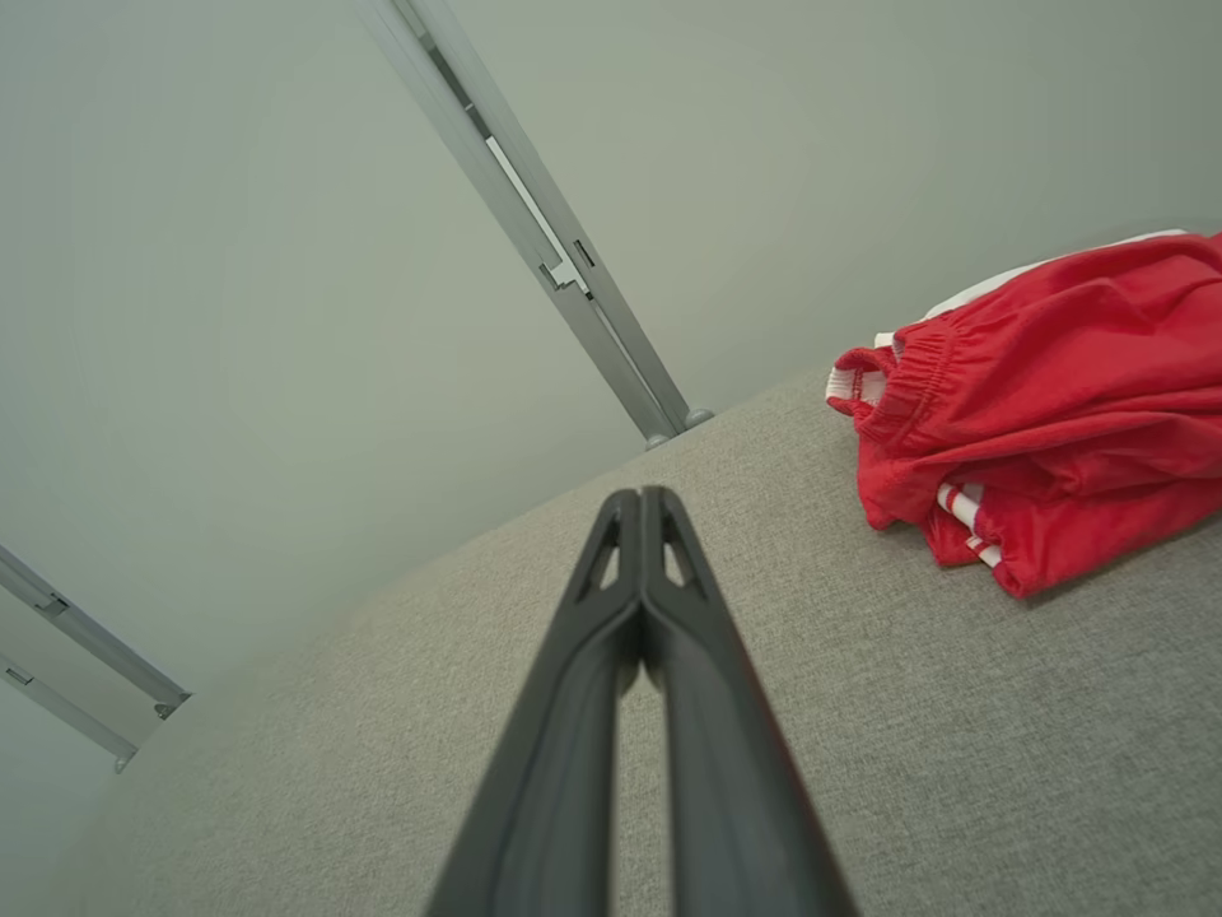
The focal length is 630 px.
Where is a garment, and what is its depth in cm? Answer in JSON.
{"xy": [1183, 367], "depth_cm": 19.7}
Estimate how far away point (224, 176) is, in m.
0.53
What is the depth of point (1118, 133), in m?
0.51
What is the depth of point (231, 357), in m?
0.61
